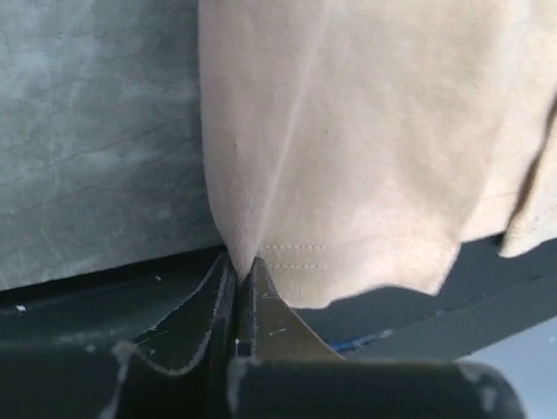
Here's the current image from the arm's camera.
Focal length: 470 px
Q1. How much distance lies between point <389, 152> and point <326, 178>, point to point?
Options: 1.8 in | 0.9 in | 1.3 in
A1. 0.9 in

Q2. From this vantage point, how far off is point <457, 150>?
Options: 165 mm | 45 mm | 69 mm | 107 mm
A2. 165 mm

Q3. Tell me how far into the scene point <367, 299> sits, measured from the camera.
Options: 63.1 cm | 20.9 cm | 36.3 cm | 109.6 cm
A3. 20.9 cm

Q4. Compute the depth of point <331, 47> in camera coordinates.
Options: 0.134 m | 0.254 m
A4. 0.134 m

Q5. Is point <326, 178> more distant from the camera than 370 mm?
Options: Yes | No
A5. No

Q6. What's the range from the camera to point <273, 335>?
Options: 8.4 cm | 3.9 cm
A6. 8.4 cm

